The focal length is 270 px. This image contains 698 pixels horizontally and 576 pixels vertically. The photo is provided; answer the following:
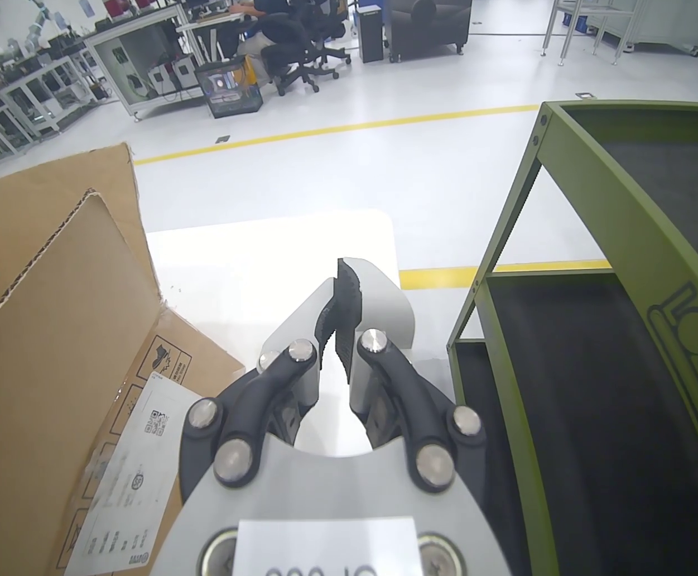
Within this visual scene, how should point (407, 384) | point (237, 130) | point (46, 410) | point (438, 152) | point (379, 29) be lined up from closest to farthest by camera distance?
point (407, 384) < point (46, 410) < point (438, 152) < point (237, 130) < point (379, 29)

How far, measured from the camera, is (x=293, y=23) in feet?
7.25

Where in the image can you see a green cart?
(578, 263)

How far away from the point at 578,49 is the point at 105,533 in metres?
4.29

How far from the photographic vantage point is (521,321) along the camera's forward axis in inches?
20.33

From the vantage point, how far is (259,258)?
1.468 feet

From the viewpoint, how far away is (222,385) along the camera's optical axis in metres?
0.28

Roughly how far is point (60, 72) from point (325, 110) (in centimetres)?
426.1

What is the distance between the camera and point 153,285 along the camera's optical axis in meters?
0.20

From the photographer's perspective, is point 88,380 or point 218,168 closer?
point 88,380

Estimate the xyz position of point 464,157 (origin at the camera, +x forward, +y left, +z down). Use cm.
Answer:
(159.4, -68.6, -78.4)

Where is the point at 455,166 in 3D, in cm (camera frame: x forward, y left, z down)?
(155.1, -60.9, -70.8)

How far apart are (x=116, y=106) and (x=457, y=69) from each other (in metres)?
4.36

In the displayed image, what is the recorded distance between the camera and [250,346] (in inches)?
14.08

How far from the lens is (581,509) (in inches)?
13.97

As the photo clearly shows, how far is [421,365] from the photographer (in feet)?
3.01

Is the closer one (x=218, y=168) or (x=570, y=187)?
(x=570, y=187)

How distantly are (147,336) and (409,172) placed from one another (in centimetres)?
162.8
